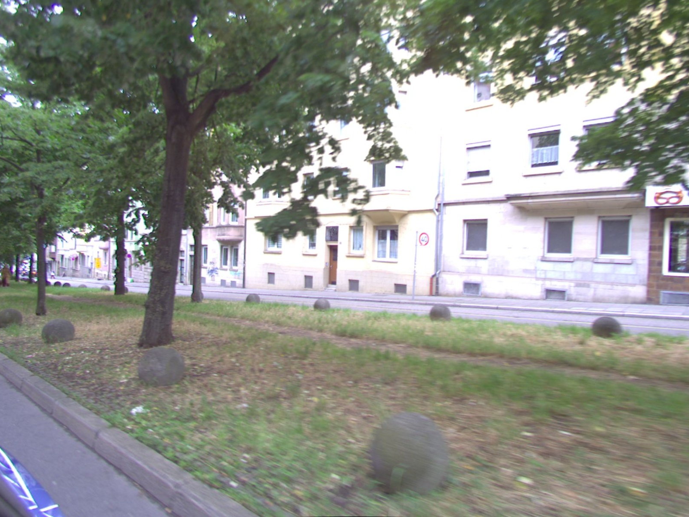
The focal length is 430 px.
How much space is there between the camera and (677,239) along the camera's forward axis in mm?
14019

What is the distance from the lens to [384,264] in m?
22.6

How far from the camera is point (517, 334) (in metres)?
7.91

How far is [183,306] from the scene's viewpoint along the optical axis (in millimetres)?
15735

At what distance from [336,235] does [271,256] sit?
218 inches

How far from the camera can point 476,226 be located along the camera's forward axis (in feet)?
63.1

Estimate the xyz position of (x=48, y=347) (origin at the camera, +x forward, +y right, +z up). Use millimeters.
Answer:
(7401, -5019, -1468)

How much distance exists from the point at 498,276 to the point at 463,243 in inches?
87.2

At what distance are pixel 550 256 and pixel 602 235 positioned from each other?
1.99 metres

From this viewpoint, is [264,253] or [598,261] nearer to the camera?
[598,261]

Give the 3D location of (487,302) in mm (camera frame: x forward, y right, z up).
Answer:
(18070, 6062, -1802)

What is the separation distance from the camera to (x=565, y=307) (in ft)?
49.9

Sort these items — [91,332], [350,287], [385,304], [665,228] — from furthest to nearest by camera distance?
[350,287]
[385,304]
[665,228]
[91,332]

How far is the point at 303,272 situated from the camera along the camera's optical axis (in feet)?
88.2

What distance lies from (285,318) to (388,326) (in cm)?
309

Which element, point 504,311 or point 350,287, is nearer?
point 504,311

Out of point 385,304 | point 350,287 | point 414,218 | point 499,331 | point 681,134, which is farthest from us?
point 350,287

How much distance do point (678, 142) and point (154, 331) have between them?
369 inches

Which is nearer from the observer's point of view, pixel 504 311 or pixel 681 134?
pixel 681 134

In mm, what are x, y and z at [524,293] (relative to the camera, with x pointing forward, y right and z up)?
(17459, 7401, -1398)

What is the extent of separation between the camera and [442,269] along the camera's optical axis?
20.1 meters

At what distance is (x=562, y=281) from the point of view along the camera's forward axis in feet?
54.3

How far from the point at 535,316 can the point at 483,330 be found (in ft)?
21.6
